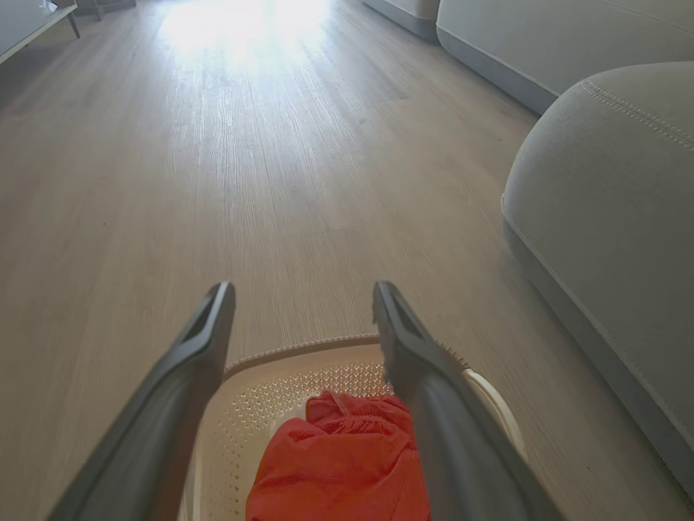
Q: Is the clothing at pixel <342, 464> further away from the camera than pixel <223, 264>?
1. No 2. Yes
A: 1.
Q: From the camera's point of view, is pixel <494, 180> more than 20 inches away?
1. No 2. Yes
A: 2.
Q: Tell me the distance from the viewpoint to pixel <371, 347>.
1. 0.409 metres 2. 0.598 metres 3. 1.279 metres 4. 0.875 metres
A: 1.
